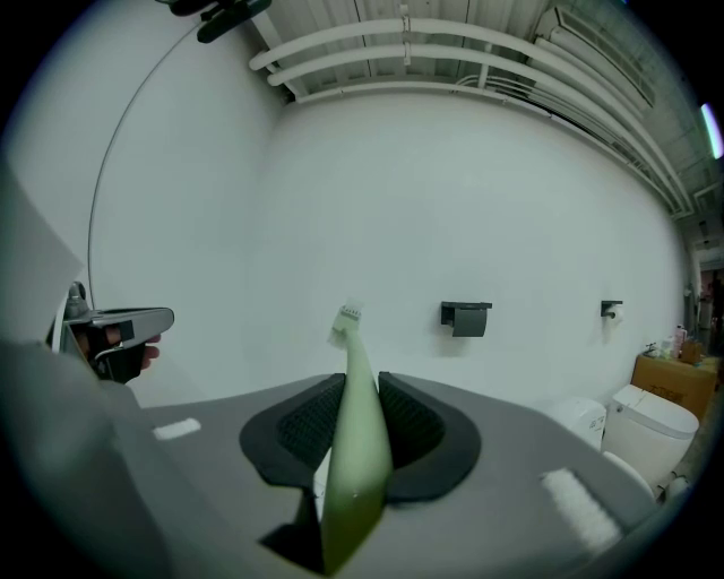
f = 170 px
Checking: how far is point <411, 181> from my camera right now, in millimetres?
738

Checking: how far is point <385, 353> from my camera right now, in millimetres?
714

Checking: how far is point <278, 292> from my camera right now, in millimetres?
825

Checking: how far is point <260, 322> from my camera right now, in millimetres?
838

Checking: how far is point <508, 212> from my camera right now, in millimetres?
644

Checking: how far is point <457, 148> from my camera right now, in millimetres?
704

